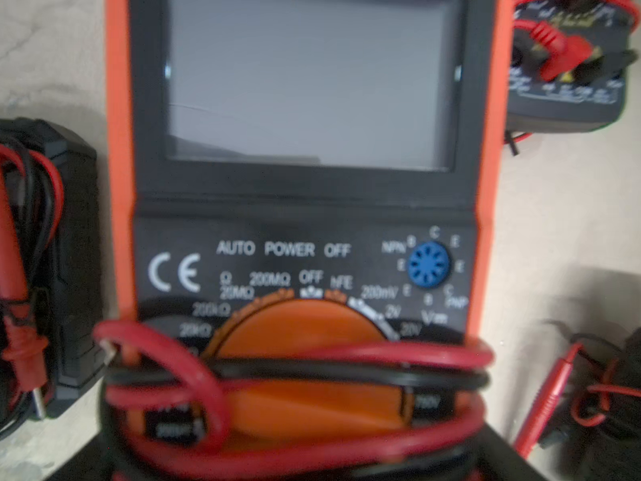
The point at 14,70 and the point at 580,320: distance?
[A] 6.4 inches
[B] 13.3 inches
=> B
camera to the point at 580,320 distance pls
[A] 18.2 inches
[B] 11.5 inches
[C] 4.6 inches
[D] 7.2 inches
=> D
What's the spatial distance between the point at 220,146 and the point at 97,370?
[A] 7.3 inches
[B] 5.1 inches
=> B
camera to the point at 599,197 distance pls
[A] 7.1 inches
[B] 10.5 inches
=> A
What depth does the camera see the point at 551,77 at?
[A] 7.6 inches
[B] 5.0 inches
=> B
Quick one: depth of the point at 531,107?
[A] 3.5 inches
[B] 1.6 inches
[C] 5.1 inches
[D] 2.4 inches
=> C
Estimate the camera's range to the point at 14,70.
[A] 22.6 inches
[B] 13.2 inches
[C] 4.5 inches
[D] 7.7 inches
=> C
